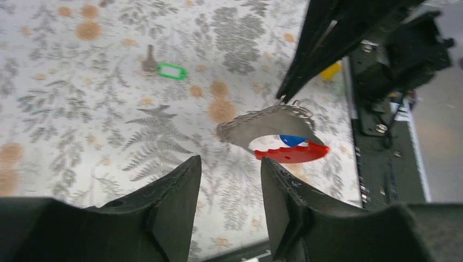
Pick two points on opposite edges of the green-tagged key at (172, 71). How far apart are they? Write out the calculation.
Real size ≈ 4.9 cm
Endpoints: (157, 68), (186, 75)
Size in pixels = √((186 - 157)² + (75 - 68)²) = 30 px
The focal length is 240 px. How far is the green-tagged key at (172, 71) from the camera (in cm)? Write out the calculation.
Depth = focal length × real size / size in pixels = 240 × 4.9 / 30 = 39.2 cm
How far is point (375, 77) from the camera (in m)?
0.407
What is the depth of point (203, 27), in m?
0.437
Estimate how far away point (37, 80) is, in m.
0.354
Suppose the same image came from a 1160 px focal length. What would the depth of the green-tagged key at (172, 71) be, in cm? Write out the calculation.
Depth = focal length × real size / size in pixels = 1160 × 4.9 / 30 = 189.5 cm
